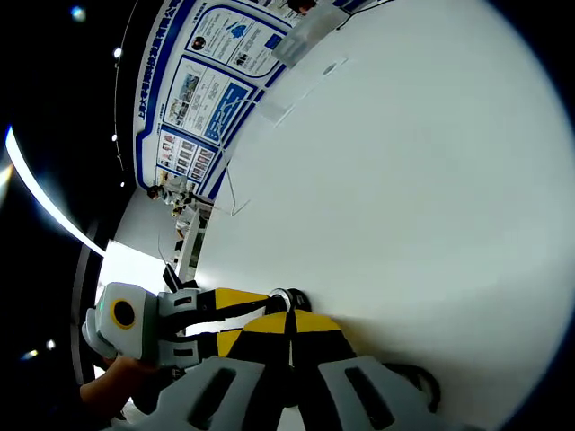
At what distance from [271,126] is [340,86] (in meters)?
0.265

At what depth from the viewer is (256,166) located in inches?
16.02

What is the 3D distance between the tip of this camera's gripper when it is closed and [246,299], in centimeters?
4.2

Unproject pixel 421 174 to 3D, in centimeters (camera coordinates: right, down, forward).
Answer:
(8.0, -2.9, 9.4)

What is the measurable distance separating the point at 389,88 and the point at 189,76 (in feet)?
7.998

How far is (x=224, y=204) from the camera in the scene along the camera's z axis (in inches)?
22.01

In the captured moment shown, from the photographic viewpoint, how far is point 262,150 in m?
0.422

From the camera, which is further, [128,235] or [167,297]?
[128,235]

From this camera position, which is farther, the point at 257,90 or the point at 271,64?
the point at 257,90

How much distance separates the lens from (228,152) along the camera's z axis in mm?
2606

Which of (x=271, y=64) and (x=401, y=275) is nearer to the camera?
(x=401, y=275)

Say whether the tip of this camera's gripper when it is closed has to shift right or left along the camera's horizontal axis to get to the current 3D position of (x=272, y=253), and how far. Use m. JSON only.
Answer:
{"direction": "left", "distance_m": 0.025}

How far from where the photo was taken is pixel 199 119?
207.3cm

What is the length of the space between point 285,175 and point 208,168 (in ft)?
10.148

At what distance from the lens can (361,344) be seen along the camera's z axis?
0.288 feet

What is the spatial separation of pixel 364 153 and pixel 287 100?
0.428 metres

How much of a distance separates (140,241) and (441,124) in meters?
4.675

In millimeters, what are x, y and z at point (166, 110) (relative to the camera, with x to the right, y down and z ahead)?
(-1706, -1532, 1859)

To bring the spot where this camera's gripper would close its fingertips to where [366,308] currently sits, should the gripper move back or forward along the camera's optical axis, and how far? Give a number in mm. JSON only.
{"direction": "back", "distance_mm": 29}

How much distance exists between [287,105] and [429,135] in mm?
407

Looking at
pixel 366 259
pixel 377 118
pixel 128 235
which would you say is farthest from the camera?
pixel 128 235

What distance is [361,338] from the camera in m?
0.090

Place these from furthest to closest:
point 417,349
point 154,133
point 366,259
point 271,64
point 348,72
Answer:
1. point 154,133
2. point 271,64
3. point 348,72
4. point 366,259
5. point 417,349

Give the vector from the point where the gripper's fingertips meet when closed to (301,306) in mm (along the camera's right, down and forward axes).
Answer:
(3, 0, 4)

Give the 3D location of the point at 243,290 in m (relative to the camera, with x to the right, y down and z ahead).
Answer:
(-0.063, 0.090, 0.236)

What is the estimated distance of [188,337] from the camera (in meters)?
0.127

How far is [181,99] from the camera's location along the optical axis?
1.747 metres
